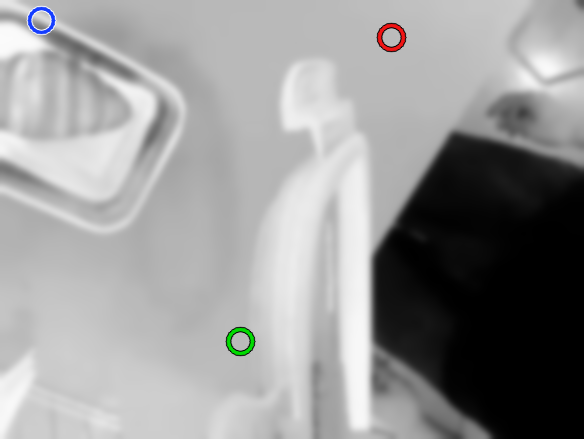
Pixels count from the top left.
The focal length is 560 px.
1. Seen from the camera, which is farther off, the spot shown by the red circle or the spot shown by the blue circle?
the spot shown by the red circle
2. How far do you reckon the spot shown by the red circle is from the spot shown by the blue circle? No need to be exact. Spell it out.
thirty-three centimetres
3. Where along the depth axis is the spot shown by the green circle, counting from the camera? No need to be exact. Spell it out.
fifty-seven centimetres
